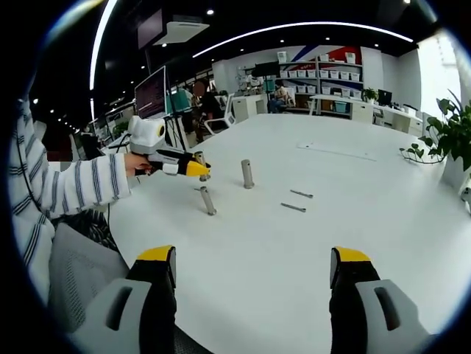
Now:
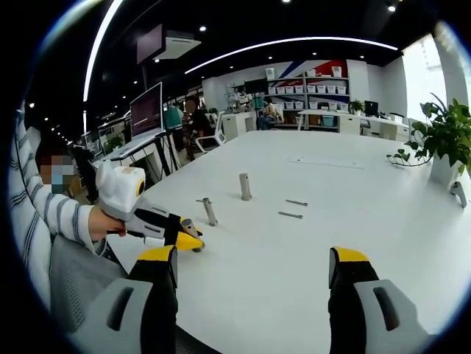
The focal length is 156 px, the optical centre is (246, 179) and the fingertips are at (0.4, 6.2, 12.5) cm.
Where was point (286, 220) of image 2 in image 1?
[289, 213]
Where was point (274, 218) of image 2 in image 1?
[276, 210]
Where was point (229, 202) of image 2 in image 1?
[231, 190]
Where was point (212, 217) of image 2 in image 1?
[210, 206]
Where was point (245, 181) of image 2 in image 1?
[247, 167]
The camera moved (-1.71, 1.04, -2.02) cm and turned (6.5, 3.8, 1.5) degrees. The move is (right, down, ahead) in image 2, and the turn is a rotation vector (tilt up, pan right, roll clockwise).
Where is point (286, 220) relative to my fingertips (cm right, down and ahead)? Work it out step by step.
Match in image 1: (289, 213)
Lens distortion: too large to triangulate
Estimated depth ≈ 29.5 cm
Right of the camera ≈ 8.0 cm
Down from the camera ≈ 8.1 cm
Offset = (right, down, depth) - fingertips = (8.0, 8.1, 29.5) - (0.4, 6.2, 12.5) = (7.6, 1.9, 17.0) cm
Is that point where the fingertips would close? no
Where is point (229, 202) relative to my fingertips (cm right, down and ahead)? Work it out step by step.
Match in image 1: (231, 190)
Lens distortion: small
With the camera's turn undone = (231, 190) rotated by (-6.5, -3.8, -1.5) degrees = (221, 209)
Shift in x = 221 - 229 = -8 px, too small to triangulate
Estimated depth ≈ 37.9 cm
Right of the camera = (x - centre x) * depth / focal length = (229 - 246) * 37.9 / 156 = -4.1 cm
Down from the camera = (y - centre y) * depth / focal length = (202 - 179) * 37.9 / 156 = 5.6 cm
Offset = (right, down, depth) - fingertips = (-4.1, 5.6, 37.9) - (0.4, 6.2, 12.5) = (-4.5, -0.6, 25.4) cm
Is that point where the fingertips would close? no
